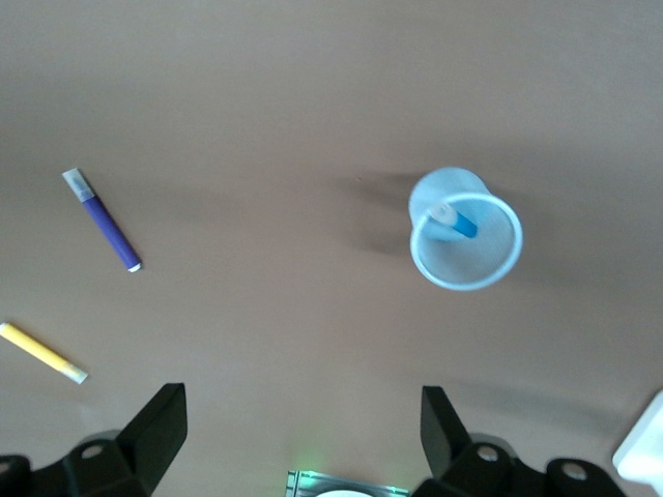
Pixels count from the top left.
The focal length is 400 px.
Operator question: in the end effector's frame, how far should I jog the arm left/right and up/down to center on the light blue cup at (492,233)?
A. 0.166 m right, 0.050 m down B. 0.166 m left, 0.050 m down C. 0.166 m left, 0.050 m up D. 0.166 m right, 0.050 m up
D.
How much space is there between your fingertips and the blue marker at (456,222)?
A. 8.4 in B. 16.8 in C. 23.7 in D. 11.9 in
A.
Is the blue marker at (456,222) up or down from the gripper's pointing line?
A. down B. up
B.
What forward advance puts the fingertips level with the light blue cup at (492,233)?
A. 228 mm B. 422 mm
A.
